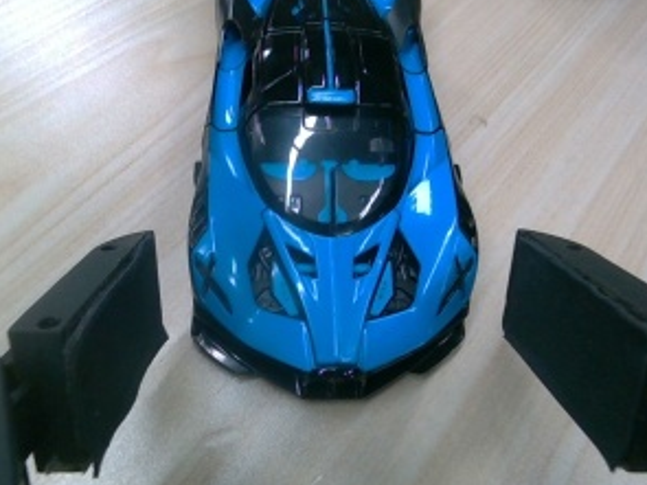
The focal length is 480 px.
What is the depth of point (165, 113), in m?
0.158
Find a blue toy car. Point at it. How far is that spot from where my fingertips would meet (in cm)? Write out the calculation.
Where the fingertips would meet: pixel (325, 260), depth: about 11.4 cm
Blue toy car: pixel (334, 244), depth: about 11.2 cm
Forward = object depth - fingertip depth = 11.2 - 11.4 = -0.2 cm
Right of the fingertips: about 0.2 cm
Down from the fingertips: about -0.4 cm
Total distance = sqrt(forward^2 + right^2 + down^2) = sqrt((-0.2)^2 + 0.2^2 + (-0.4)^2) = 0.5 cm
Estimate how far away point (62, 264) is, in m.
0.130
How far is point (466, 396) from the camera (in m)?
0.116
